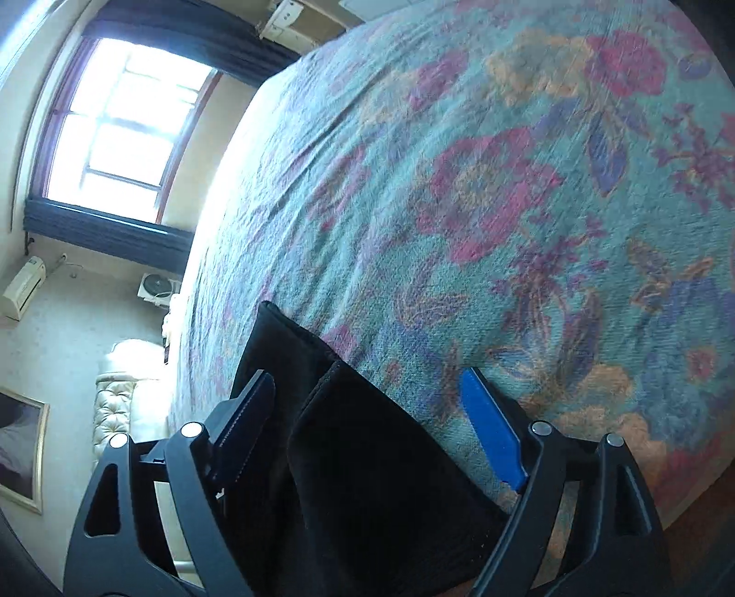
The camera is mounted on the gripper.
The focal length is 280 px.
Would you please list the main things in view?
Floral fabric, black cloth, gripper fingers, window, dark curtains, white tufted furniture, framed item
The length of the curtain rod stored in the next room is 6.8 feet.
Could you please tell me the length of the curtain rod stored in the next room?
6.8 feet
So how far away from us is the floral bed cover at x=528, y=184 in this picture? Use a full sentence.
The camera sees the floral bed cover at x=528, y=184 at a depth of 10.3 centimeters.
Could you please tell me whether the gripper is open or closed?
The gripper is open, with its two fingers apart.
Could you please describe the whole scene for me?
The view is tilted and shows a room with a large surface covered in blue-green fabric with a colourful floral pattern. A black cloth lies on it near the dark fingers of a gripper. In the background there are a bright window with dark curtains, pale walls and a piece of white tufted furniture.
